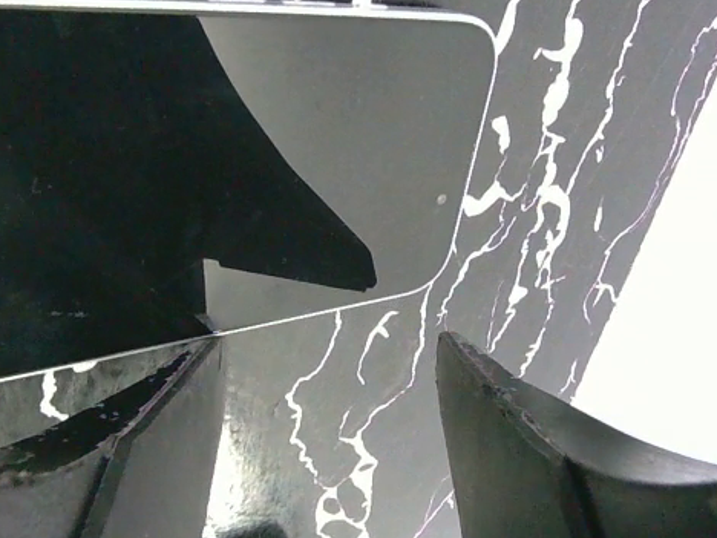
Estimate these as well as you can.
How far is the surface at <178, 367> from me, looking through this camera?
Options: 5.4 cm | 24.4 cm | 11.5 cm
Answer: 11.5 cm
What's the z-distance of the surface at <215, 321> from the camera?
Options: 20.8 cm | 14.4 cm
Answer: 14.4 cm
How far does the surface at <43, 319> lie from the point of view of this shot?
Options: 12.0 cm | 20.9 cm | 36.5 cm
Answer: 12.0 cm
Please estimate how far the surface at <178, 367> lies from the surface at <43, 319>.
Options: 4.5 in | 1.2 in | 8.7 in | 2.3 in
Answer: 1.2 in
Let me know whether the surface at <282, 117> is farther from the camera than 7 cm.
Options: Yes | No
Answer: Yes
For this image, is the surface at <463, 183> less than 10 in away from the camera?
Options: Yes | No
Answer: Yes
